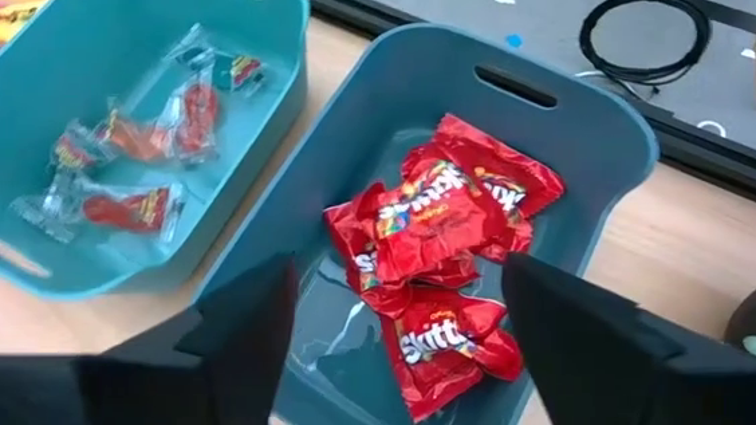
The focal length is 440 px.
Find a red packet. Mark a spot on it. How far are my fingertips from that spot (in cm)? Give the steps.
Where the fingertips would meet: pixel (401, 263), depth ≈ 10.9 cm
Red packet: pixel (437, 215), depth ≈ 23.8 cm
Forward = object depth − fingertip depth = 23.8 − 10.9 = 12.9 cm
Right of the fingertips ≈ 3.2 cm
Down from the fingertips ≈ -0.5 cm
Distance = √(forward² + right² + down²) = √(12.9² + 3.2² + (-0.5)²) = 13.3 cm
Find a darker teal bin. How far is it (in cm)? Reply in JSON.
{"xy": [414, 81], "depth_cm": 25.2}
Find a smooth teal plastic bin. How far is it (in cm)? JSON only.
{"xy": [81, 58], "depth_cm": 26.9}
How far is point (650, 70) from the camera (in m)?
1.187
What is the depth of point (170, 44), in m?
0.314
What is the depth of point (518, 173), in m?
0.252
